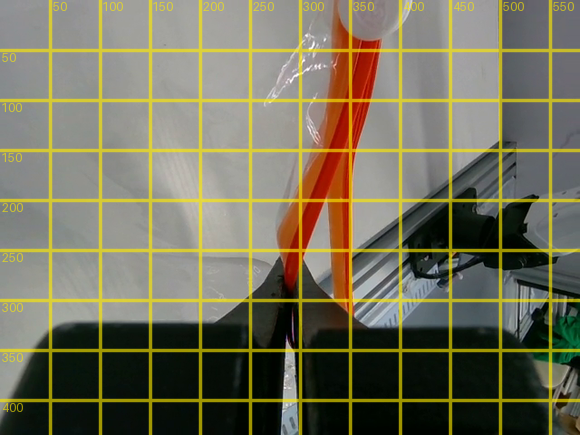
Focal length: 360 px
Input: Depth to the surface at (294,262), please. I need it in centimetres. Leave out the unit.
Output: 10.8
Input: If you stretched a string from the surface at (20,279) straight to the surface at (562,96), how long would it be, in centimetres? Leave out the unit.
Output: 80.1
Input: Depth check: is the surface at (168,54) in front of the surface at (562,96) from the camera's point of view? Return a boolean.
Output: true
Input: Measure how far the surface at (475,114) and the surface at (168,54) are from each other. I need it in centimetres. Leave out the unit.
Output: 51.0
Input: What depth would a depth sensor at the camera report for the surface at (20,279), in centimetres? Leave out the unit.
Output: 21.0
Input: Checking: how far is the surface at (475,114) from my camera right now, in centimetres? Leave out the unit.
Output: 57.4
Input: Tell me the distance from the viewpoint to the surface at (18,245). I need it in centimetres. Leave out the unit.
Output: 20.7
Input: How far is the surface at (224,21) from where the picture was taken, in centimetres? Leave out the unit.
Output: 26.9
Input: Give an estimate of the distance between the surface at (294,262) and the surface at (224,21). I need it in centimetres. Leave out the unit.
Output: 23.6
